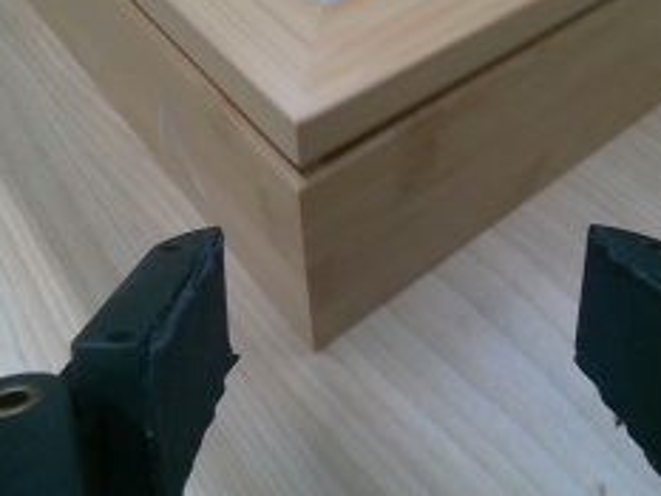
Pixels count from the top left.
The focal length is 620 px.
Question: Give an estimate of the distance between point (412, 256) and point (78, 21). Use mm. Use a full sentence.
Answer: Taking depth into account, point (412, 256) and point (78, 21) are 131 millimeters apart.

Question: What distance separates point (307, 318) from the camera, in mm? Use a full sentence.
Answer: Judging by eye, point (307, 318) is 159 millimeters from the camera.

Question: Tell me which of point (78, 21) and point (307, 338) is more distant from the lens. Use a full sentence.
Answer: Comparing how far point (78, 21) and point (307, 338) are from the camera, the farther is point (78, 21).

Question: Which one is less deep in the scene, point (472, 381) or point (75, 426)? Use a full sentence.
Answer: Of point (472, 381) and point (75, 426), the lower depth value goes to point (75, 426).

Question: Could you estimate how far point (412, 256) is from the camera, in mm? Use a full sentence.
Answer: Looking through the camera, point (412, 256) is about 172 millimeters away.

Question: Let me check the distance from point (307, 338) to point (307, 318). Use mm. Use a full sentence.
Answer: The direct distance between point (307, 338) and point (307, 318) works out to 14 millimeters.

